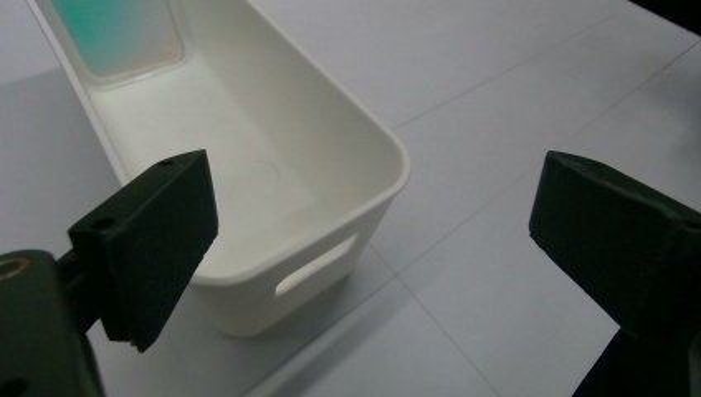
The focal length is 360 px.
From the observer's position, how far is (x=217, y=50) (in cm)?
26.2

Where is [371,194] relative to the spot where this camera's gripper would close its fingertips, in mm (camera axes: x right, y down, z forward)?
(5, 2, 71)

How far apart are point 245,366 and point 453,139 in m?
0.221

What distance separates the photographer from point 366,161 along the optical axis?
6.69 inches

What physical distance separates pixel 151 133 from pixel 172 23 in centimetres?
11.0

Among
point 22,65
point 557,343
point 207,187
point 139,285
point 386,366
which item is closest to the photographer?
point 139,285

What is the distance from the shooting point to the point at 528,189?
27.5cm

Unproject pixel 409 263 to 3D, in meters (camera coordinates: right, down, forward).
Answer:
(0.037, 0.041, 0.225)

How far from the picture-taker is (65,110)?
0.819 feet

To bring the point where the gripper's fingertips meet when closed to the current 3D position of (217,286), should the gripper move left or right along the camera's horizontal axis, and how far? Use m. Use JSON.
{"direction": "left", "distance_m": 0.044}

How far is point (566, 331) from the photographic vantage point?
0.707 ft

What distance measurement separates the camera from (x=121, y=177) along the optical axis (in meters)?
0.117

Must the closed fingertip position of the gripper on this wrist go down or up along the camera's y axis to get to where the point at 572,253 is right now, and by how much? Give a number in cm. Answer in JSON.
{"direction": "down", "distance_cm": 1.7}

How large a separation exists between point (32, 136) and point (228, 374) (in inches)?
8.04

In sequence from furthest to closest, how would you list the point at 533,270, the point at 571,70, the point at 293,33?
the point at 571,70 > the point at 293,33 > the point at 533,270

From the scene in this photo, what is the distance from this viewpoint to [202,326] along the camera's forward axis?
0.609 ft

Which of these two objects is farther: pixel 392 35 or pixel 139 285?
pixel 392 35

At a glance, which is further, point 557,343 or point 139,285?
point 557,343

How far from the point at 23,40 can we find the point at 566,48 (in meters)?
0.520

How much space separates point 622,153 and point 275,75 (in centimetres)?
30.9

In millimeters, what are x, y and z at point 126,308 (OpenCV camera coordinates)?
(-40, 20, 64)

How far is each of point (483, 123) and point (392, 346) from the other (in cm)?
20.8

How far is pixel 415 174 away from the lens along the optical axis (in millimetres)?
266

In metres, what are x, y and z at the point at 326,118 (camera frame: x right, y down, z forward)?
(-0.012, -0.041, 0.183)

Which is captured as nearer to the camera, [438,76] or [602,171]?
[602,171]

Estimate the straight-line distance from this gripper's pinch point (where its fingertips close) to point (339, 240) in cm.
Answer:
3.7

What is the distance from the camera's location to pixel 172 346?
178 mm
